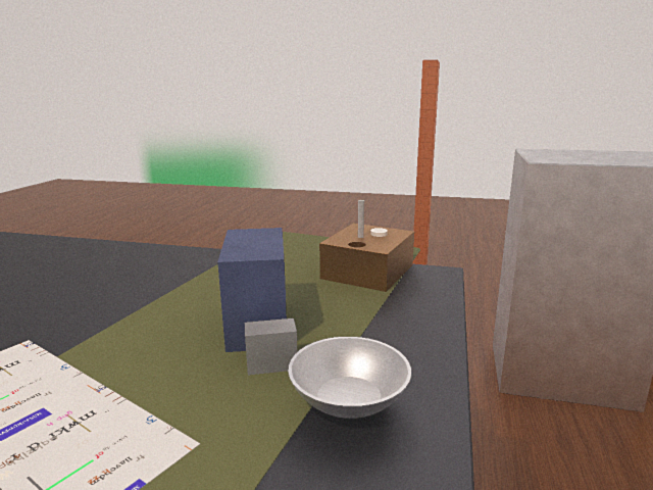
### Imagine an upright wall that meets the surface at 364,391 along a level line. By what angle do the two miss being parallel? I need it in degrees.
90°.

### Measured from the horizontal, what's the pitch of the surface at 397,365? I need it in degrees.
62°.

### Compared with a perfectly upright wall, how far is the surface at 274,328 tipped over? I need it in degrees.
89°.

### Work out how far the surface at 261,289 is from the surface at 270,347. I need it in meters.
0.064 m.

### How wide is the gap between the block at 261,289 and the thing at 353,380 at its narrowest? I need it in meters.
0.056 m.

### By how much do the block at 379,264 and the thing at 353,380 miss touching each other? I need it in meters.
0.194 m.

